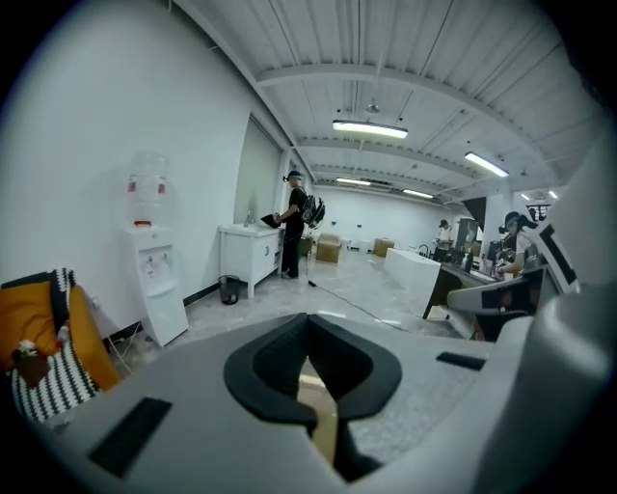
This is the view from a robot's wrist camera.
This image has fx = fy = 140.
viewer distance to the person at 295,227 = 2.23 m.
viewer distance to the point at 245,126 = 1.59 m.
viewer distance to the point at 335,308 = 1.67 m.
